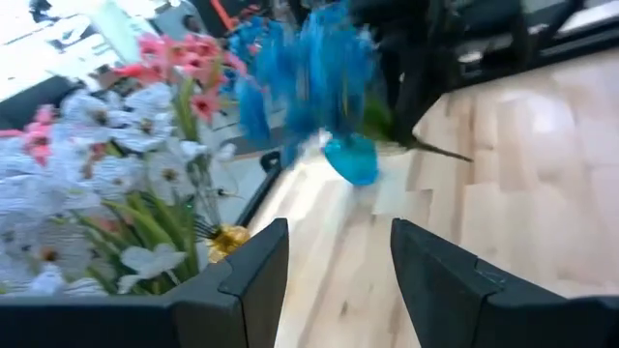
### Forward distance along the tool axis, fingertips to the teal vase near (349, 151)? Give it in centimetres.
40.3

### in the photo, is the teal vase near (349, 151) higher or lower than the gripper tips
higher

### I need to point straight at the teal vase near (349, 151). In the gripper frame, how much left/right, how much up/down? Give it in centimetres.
right: 5.0 / down: 8.1

